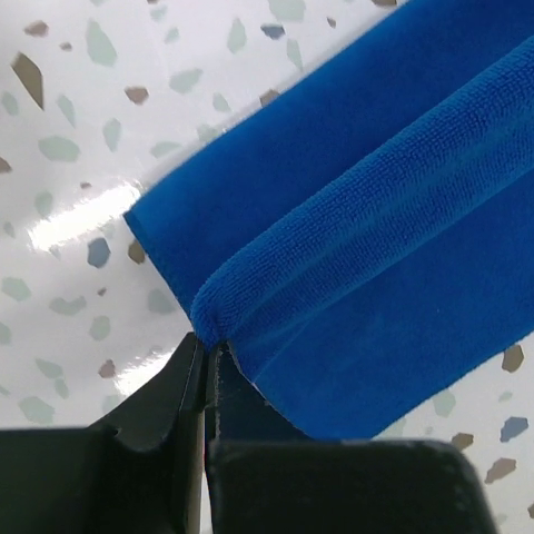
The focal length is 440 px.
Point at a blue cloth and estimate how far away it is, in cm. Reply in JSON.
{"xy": [376, 233], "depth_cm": 14.8}
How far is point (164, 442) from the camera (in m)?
0.062
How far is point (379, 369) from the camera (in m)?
0.229
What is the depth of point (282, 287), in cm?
14.0
